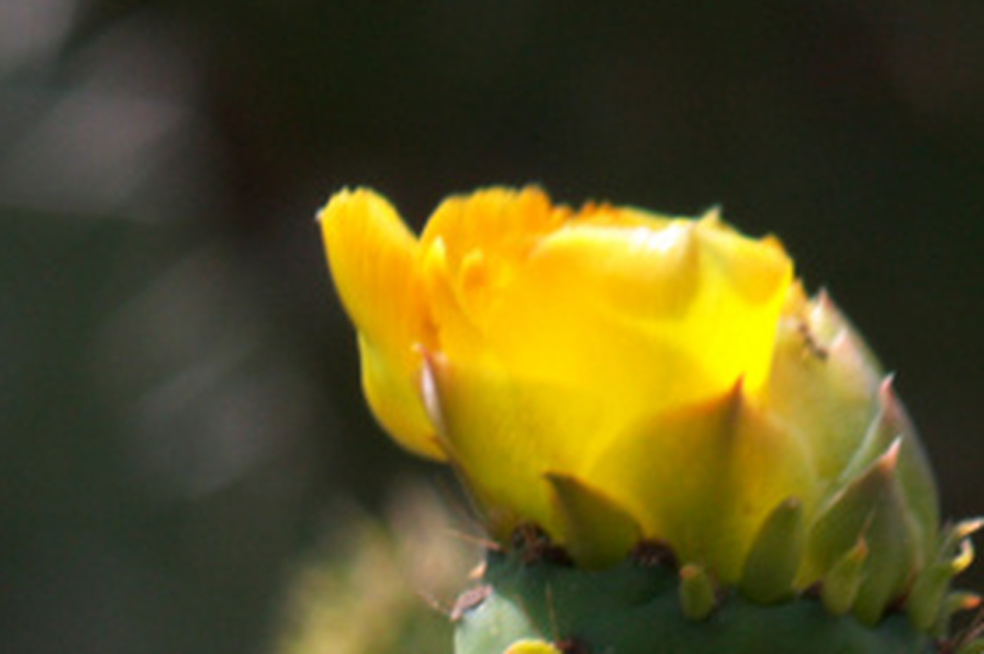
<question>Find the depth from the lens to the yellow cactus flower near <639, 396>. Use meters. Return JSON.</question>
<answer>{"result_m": 0.295}</answer>
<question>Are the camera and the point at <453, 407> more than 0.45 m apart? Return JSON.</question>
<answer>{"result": false}</answer>
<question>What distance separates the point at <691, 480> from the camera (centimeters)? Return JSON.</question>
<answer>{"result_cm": 29.6}</answer>
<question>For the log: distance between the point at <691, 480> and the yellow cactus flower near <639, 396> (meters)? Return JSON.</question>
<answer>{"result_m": 0.006}</answer>
